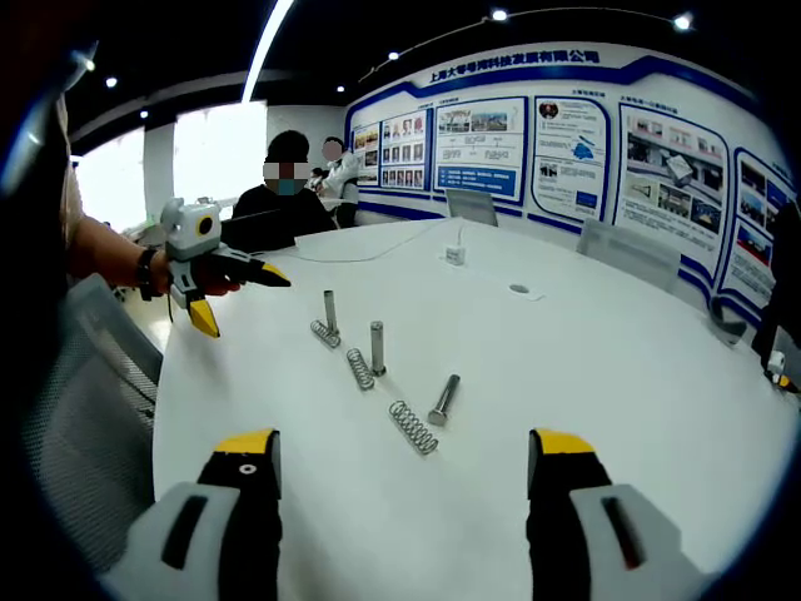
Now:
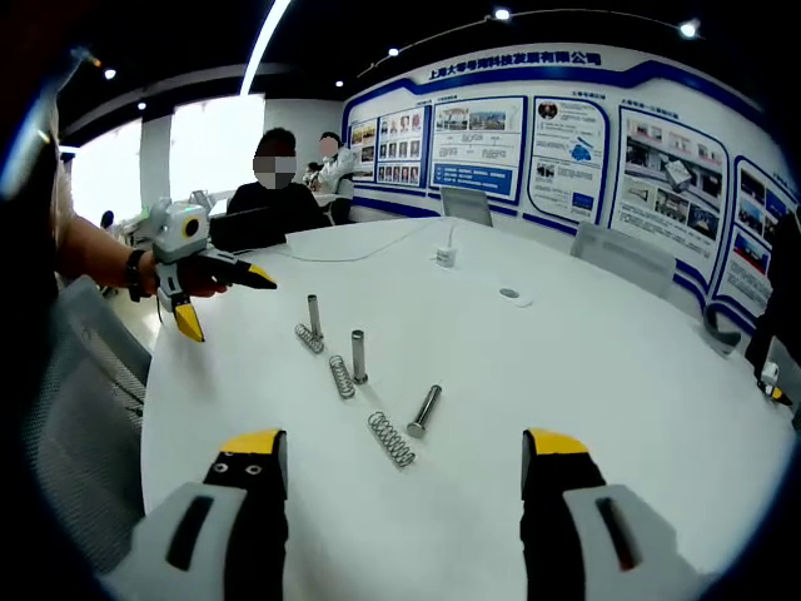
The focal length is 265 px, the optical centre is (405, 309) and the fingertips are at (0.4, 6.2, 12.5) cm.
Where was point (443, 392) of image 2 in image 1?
[462, 381]
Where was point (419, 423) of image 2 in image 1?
[441, 411]
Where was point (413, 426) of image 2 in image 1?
[435, 414]
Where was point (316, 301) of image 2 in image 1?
[332, 296]
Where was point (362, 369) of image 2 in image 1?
[380, 362]
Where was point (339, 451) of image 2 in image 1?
[360, 441]
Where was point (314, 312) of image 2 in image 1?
[331, 307]
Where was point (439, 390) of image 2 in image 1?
[458, 379]
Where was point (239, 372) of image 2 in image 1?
[254, 367]
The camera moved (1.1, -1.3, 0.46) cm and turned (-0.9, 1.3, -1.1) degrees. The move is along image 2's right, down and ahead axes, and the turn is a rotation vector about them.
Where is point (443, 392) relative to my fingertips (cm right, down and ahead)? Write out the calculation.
Match in image 1: (462, 381)
Lens distortion: small
Without the rotation = (462, 381) rotated by (0.9, -1.3, 1.1) degrees = (454, 377)
Shift in y = 377 − 392 = -15 px
Pixels from centre = 377 − 309 = 68 px
Depth = (focal length × move down − pixels from centre × move ahead) ÷ shift = (265 × (-1.3) − 68 × 0.46) ÷ (-15) = (-344.5 − 31.28) ÷ (-15) = -375.78 ÷ (-15) = 25.1 cm
Right of the camera ≈ 3.7 cm
Down from the camera ≈ 8.1 cm
From the fingertips = (right, down, depth) − fingertips = (3.7, 8.1, 25.1) − (0.4, 6.2, 12.5) = (3.3, 1.9, 12.6) cm
Between the fingers? no
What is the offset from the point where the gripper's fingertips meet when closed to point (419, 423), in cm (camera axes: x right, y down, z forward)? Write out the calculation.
Match in image 1: (441, 411)
Lens distortion: too large to triangulate
Depth by eye ≈ 20.5 cm
Right of the camera ≈ 1.2 cm
Down from the camera ≈ 9.5 cm
From the fingertips = (right, down, depth) − fingertips = (1.2, 9.5, 20.5) − (0.4, 6.2, 12.5) = (0.8, 3.3, 8.0) cm
Between the fingers? no
